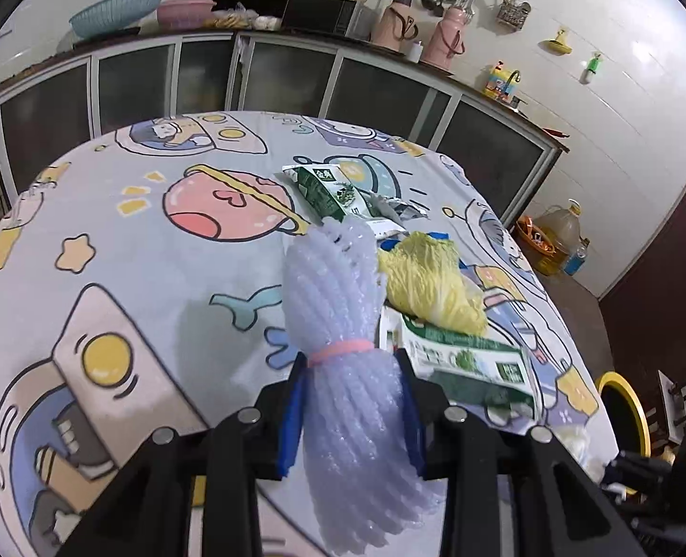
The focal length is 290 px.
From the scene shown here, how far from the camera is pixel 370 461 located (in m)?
0.076

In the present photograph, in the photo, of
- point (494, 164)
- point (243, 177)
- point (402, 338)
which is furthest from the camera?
point (494, 164)

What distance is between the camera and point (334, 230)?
0.438ft

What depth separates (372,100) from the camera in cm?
118.0

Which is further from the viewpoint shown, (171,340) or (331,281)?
(171,340)

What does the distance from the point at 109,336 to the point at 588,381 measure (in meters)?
0.551

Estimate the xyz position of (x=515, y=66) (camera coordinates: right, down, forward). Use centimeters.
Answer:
(98.3, -124.7, 113.2)

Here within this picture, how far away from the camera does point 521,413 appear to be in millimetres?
228

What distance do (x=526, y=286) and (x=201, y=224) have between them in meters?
0.439

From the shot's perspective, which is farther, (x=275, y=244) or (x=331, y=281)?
(x=275, y=244)

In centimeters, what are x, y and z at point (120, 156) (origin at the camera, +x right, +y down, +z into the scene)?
(-33.7, -18.8, 31.7)

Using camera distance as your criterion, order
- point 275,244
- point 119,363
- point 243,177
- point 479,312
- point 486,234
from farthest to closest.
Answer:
1. point 486,234
2. point 243,177
3. point 275,244
4. point 479,312
5. point 119,363

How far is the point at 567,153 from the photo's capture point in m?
1.278

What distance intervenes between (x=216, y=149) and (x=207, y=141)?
0.121 ft

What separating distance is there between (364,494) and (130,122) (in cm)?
160.3

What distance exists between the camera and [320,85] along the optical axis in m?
1.240

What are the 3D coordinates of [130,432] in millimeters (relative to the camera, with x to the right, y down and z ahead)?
(-141, 99, 134)

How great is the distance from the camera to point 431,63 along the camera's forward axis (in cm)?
120.5

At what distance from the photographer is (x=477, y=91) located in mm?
949

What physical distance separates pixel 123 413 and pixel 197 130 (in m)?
0.462

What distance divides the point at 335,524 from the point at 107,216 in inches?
13.65

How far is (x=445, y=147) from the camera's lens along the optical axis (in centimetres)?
118.4

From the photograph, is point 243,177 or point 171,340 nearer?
point 171,340
